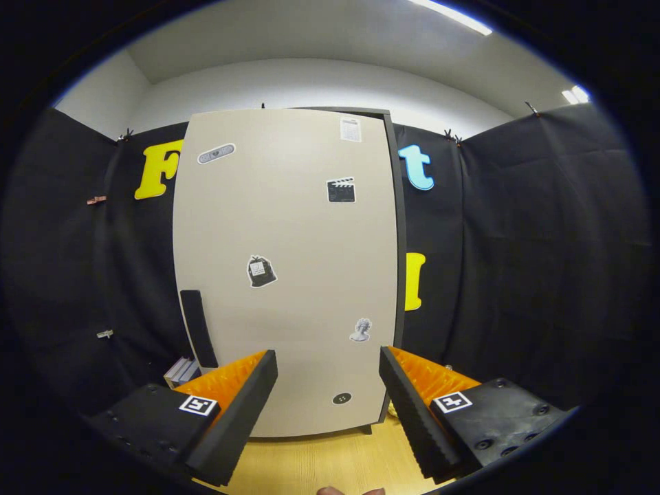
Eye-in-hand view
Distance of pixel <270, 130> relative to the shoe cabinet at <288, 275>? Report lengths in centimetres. 22.5 cm
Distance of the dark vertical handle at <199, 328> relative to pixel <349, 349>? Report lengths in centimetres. 21.7 cm
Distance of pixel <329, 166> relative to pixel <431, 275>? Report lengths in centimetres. 78.7 cm
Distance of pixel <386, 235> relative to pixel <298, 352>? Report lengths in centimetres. 22.9 cm
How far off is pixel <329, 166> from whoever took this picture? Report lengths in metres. 0.288 m
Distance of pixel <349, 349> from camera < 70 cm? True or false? True
